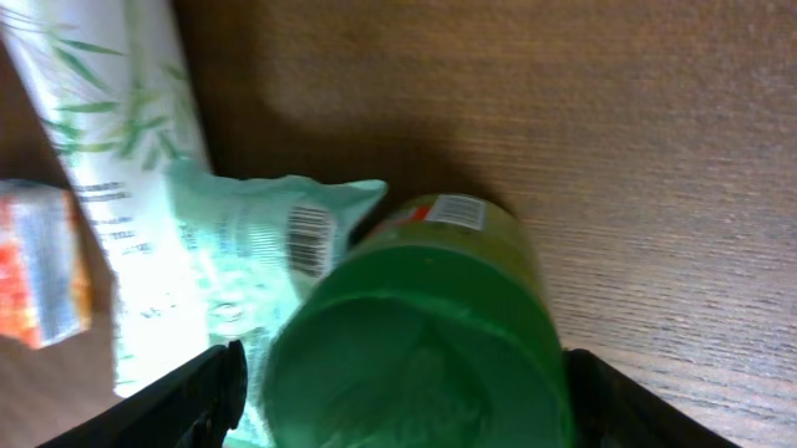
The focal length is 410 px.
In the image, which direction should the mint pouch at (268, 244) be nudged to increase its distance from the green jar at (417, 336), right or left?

Left

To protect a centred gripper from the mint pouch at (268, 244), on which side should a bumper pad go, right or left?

Left

